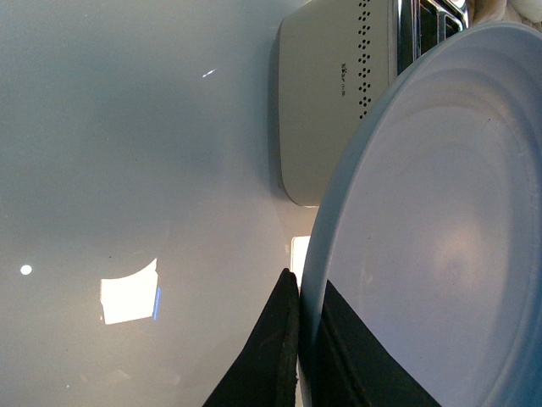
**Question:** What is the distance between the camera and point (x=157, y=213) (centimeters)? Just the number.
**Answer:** 34.1

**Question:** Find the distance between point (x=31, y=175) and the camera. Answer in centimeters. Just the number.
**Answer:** 27.5

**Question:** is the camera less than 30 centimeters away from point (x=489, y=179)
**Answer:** Yes.

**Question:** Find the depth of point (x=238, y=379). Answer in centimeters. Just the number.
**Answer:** 6.1

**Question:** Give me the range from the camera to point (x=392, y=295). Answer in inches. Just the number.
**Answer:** 5.2

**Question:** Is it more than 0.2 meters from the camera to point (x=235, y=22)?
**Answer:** Yes.

